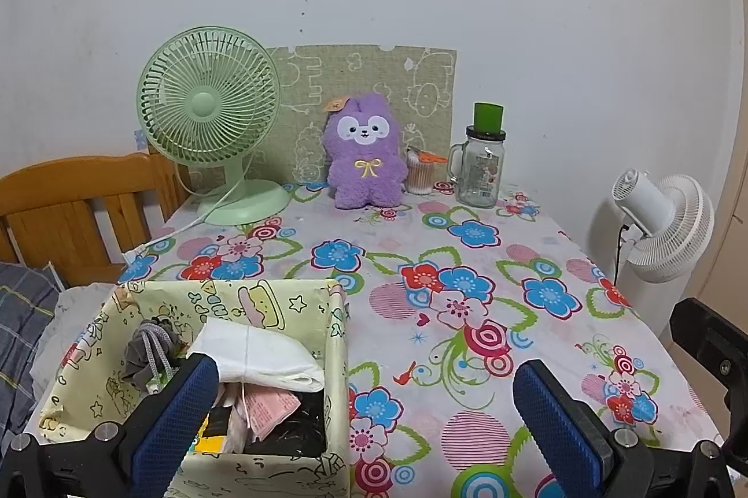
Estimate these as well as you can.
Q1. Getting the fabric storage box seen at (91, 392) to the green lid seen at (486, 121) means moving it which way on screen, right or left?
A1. right

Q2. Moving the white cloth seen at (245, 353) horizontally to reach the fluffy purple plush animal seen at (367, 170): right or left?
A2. right

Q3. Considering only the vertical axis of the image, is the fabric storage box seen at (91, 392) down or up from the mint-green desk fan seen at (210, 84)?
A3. down

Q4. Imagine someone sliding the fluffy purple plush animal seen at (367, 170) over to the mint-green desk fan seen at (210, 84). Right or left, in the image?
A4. left

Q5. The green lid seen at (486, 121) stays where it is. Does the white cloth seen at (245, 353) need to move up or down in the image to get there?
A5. up

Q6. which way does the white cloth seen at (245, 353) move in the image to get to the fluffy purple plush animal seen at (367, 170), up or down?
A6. up

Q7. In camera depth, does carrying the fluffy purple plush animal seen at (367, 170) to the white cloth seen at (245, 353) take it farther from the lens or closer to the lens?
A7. closer

